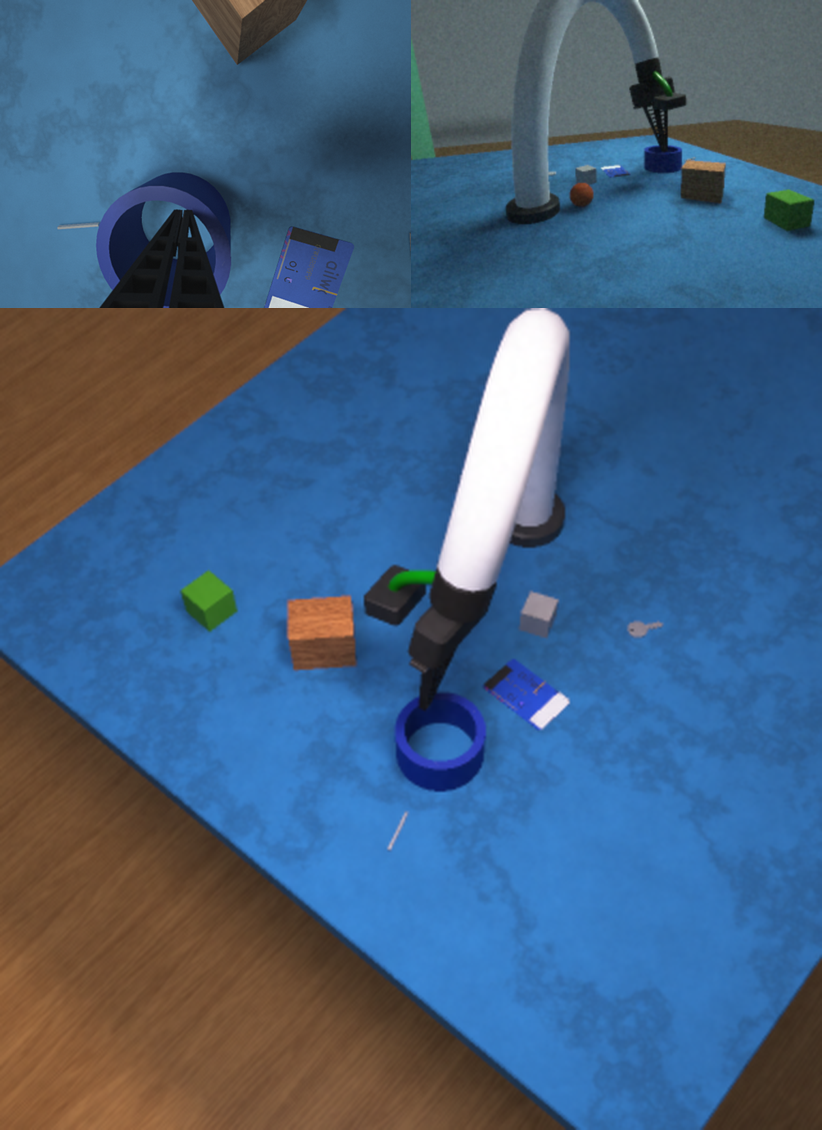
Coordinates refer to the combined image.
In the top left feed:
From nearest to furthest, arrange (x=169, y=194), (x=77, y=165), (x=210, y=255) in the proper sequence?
(x=169, y=194) < (x=210, y=255) < (x=77, y=165)

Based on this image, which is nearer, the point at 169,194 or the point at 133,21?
the point at 169,194

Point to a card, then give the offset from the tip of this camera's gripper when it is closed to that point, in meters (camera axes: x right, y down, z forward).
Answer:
(309, 271), offset (0.105, 0.063, 0.040)

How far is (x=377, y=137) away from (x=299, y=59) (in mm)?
87

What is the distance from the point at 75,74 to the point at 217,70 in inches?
5.32

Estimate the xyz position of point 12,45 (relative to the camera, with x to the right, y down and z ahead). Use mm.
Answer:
(-190, -107, 175)

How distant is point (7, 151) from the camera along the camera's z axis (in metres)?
0.187

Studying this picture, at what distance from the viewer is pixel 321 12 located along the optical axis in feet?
0.452

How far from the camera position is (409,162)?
139 millimetres

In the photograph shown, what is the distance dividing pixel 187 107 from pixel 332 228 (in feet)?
0.534

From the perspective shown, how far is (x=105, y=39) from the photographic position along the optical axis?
0.162 metres

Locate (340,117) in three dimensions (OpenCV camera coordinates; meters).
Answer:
(0.108, -0.030, 0.143)

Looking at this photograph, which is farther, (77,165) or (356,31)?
(77,165)

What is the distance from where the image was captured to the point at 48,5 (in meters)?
0.167

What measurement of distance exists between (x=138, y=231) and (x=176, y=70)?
0.151m

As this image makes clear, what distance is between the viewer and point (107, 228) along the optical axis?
0.410 feet

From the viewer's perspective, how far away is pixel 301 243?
15.5cm

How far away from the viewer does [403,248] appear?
145mm
